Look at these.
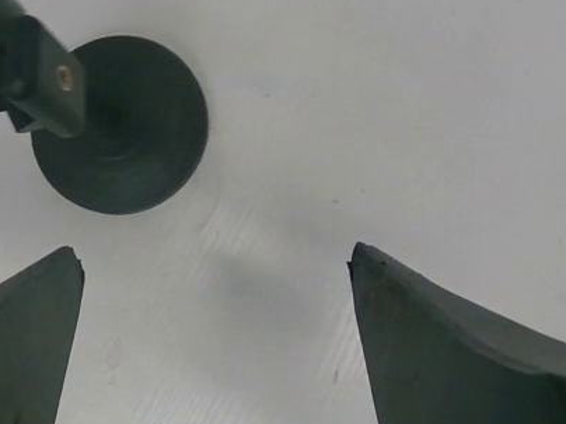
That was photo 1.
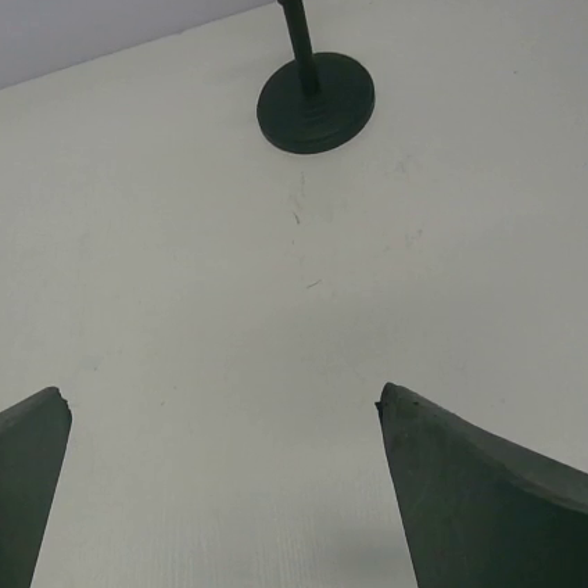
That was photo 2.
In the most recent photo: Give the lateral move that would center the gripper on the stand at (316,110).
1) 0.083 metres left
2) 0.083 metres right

2

